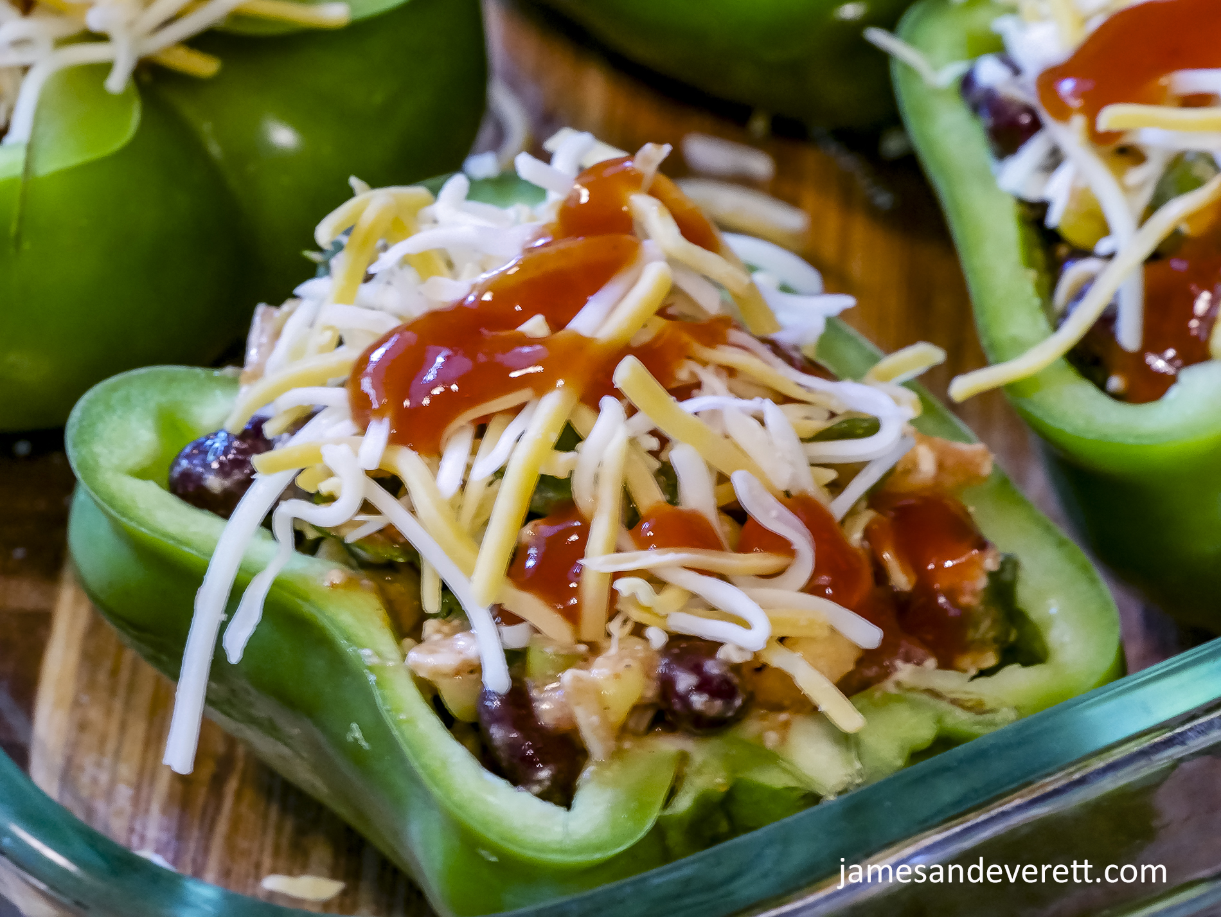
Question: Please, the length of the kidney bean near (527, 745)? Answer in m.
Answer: 0.013 m.

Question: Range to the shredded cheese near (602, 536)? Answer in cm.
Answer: 16.9 cm.

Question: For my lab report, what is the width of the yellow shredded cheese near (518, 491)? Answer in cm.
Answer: 0.3 cm.

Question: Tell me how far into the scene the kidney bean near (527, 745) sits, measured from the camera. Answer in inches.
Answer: 6.6 in.

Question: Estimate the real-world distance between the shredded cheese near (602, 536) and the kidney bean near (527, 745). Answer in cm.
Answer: 2.1 cm.

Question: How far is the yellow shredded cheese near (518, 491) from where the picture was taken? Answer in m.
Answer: 0.169 m.

